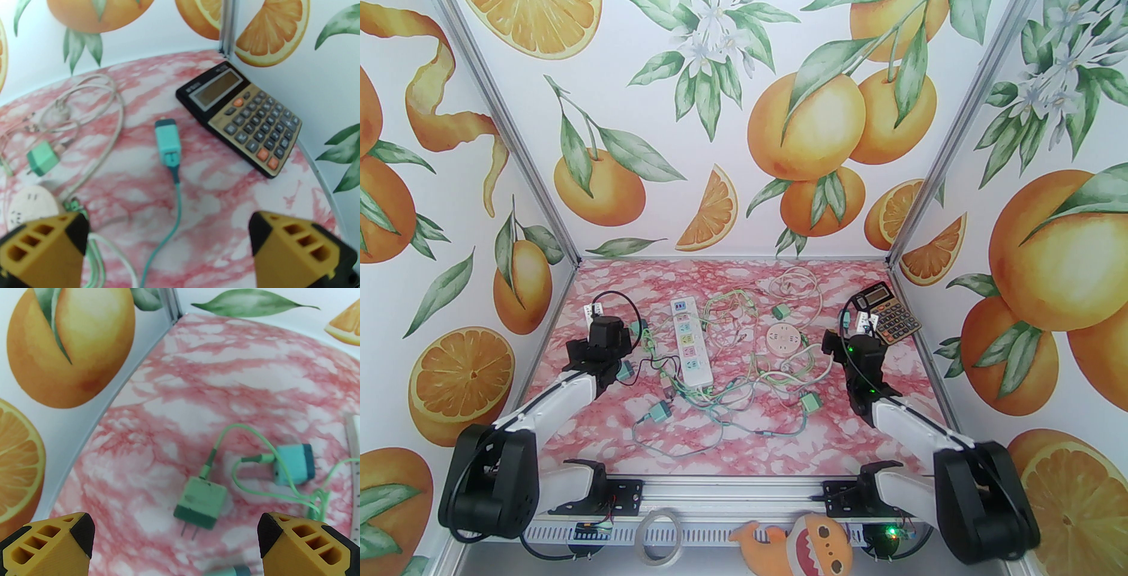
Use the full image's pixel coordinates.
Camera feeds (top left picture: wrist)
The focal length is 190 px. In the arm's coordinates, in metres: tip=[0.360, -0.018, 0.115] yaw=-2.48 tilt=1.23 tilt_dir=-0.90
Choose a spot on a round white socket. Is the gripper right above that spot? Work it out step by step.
Round white socket: at (29, 204)
Going straight down, the gripper lands at: (174, 253)
Error right in the image ~ -0.181 m
Error up in the image ~ 0.031 m
Image right, in the arm's axes = (cos(yaw), sin(yaw)) = (cos(-2.48), sin(-2.48)) = (-0.789, -0.614)
Image up, in the arm's axes = (-sin(yaw), cos(yaw)) = (0.614, -0.789)
Move = error right * image right + error up * image up = -0.181 * (-0.789, -0.614) + 0.031 * (0.614, -0.789) = (0.162, 0.087) m
Goal = tip + move = (0.360, -0.018) + (0.162, 0.087) = (0.522, 0.069) m
Length of the move = sqrt(0.162**2 + 0.087**2) = 0.184 m
Lined up (within 0.02 m)? 0.184 >= 0.02, so no
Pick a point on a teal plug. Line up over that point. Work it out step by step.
Teal plug: at (168, 141)
Going straight down, the gripper lands at: (174, 253)
Error right in the image ~ -0.005 m
Error up in the image ~ 0.119 m
Image right, in the arm's axes = (cos(yaw), sin(yaw)) = (cos(-2.48), sin(-2.48)) = (-0.789, -0.614)
Image up, in the arm's axes = (-sin(yaw), cos(yaw)) = (0.614, -0.789)
Move = error right * image right + error up * image up = -0.005 * (-0.789, -0.614) + 0.119 * (0.614, -0.789) = (0.077, -0.091) m
Goal = tip + move = (0.360, -0.018) + (0.077, -0.091) = (0.437, -0.109) m
Length of the move = sqrt(0.077**2 + (-0.091)**2) = 0.119 m
Already lined up (within 0.02 m)? 0.119 >= 0.02, so no
